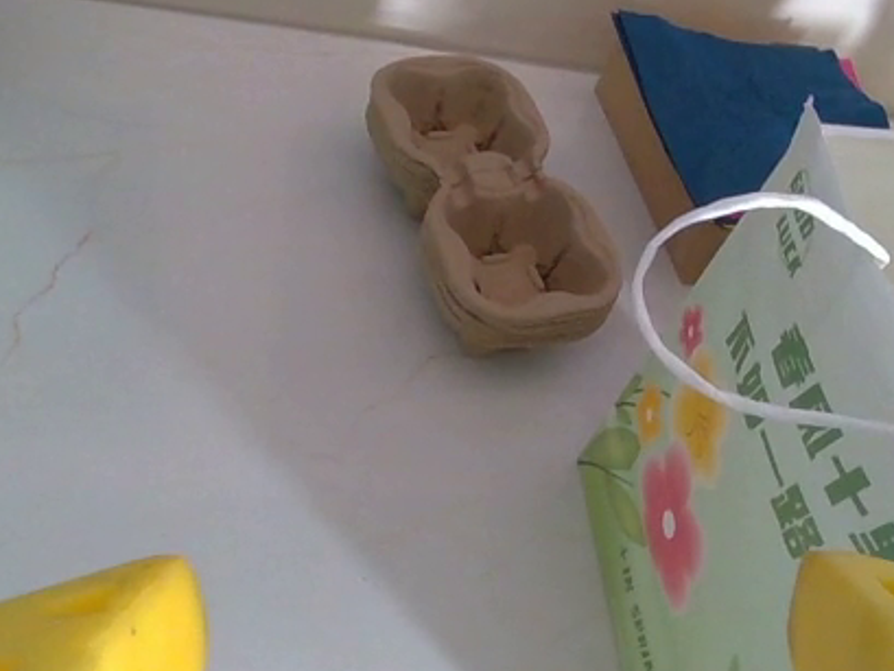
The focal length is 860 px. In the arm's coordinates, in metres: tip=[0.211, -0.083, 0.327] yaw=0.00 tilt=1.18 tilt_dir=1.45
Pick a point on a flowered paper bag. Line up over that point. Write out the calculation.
Flowered paper bag: at (711, 499)
Going straight down, the gripper lands: below the picture
Error right in the picture: about 0.140 m
Error up in the picture: about 0.117 m
Picture right, in the arm's axes = (cos(yaw), sin(yaw)) = (cos(0.00), sin(0.00)) = (1.000, 0.000)
Picture up, in the arm's axes = (-sin(yaw), cos(yaw)) = (0.000, 1.000)
Move = error right * picture right + error up * picture up = 0.140 * (1.000, 0.000) + 0.117 * (0.000, 1.000) = (0.140, 0.117) m
Goal = tip + move = (0.211, -0.083) + (0.140, 0.117) = (0.351, 0.034) m
Distance to move = sqrt(0.140^2 + 0.117^2) = 0.182 m
Already lined up (within 0.02 m)? 0.182 >= 0.02, so no
